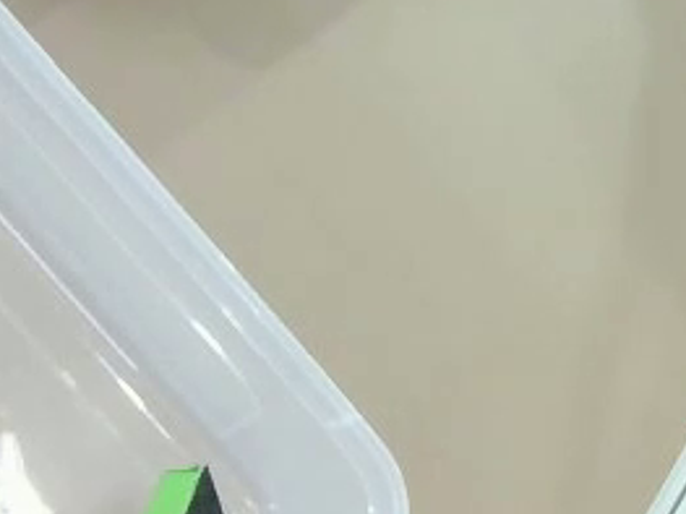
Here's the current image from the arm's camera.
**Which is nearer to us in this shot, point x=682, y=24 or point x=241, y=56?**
Point x=241, y=56

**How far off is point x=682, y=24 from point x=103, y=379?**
Roughly 48.3 cm

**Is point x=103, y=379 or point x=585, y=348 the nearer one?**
Point x=103, y=379

